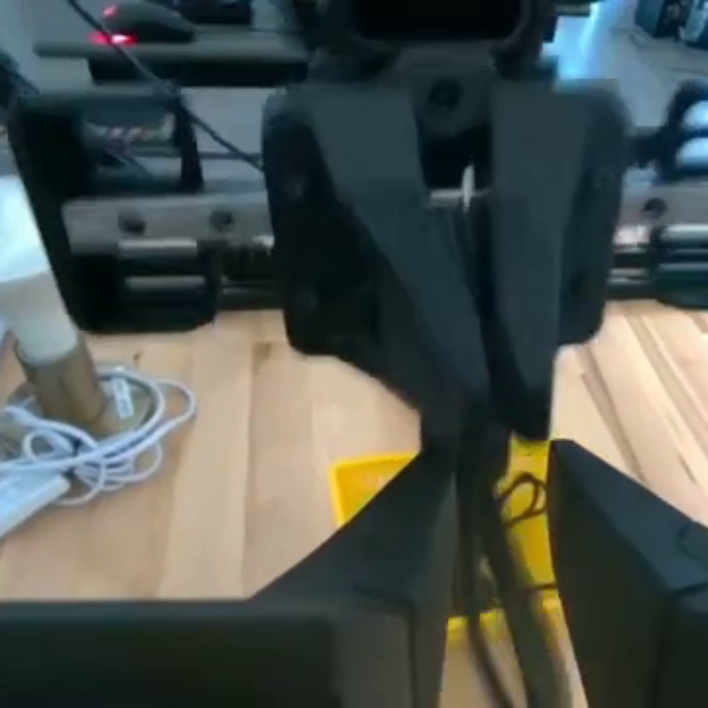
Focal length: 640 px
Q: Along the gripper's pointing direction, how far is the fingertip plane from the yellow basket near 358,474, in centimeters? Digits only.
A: 24.2
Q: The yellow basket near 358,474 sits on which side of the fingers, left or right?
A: left
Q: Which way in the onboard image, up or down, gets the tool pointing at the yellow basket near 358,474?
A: down
